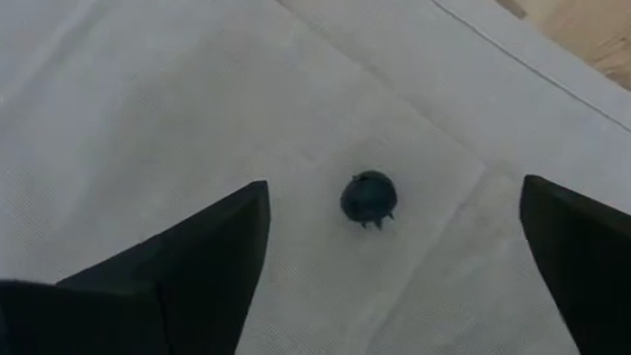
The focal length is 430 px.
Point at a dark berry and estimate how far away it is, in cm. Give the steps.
Location: (369, 198)
Endpoints: (341, 199), (397, 199)
Span in pixels = 397 − 341 = 56 px
Actual span ≈ 1.6 cm
Depth = focal length × actual span ÷ span in pixels = 430 × 1.6 ÷ 56 = 12.3 cm
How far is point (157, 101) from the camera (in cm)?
11.8
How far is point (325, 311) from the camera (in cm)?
11.4
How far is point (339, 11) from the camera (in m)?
0.129
